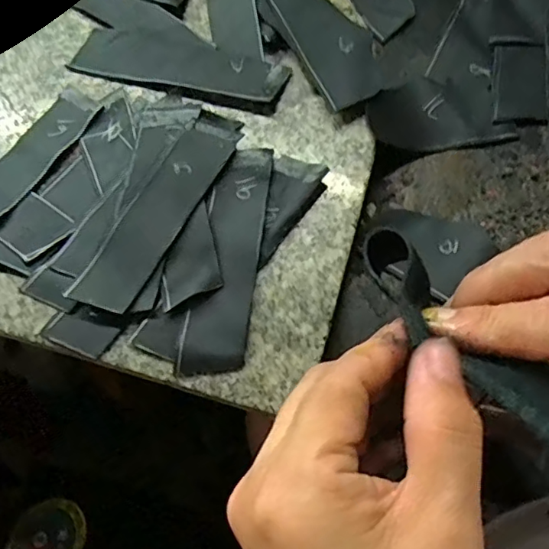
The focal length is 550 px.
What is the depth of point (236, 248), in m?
0.271
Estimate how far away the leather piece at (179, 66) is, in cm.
31.9
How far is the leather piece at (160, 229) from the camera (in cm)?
27.9
